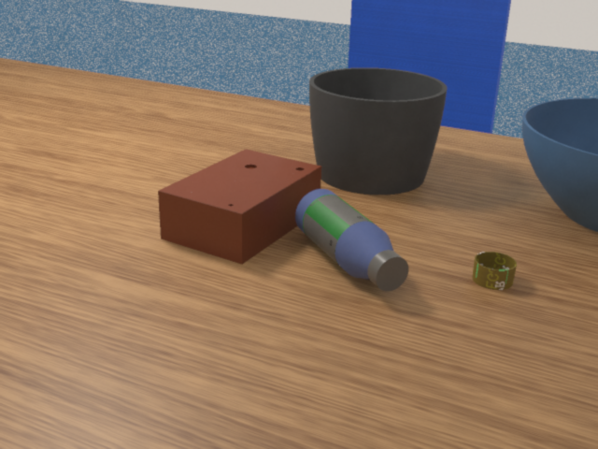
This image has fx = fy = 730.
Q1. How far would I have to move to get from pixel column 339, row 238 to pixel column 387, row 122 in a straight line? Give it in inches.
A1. 7 inches

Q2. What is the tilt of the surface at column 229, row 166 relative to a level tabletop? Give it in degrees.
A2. 0 degrees

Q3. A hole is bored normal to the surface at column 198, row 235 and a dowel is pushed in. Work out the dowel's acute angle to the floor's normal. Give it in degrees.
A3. 90 degrees

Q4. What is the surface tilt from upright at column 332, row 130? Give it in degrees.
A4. 6 degrees

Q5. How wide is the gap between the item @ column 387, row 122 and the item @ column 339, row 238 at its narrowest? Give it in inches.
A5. 4 inches

